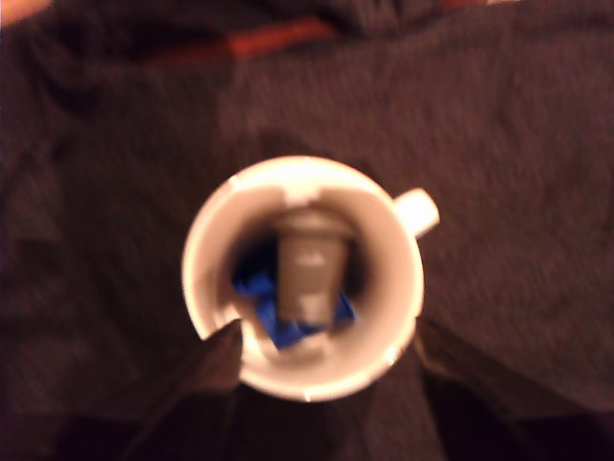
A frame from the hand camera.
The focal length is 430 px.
Tell me the distance from the viewpoint to the point at (213, 358).
Answer:
4.0 in.
Tell me the distance from the viewpoint to the grey capsule @ (309, 264).
Answer:
6.9 in.
Tell me the distance from the viewpoint to the blue capsule @ (260, 293).
Answer:
7.6 in.
Tell me the distance from the viewpoint to the coffee cup @ (212, 226).
Answer:
6.1 in.
